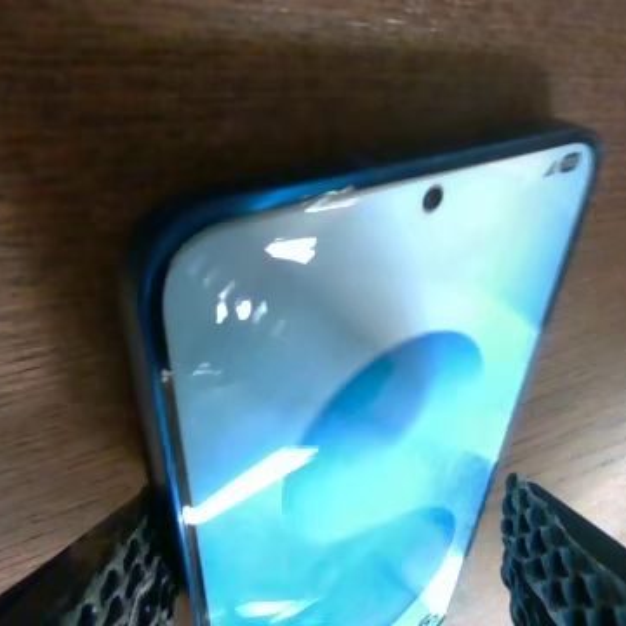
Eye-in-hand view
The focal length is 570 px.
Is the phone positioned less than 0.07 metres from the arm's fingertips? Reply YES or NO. YES
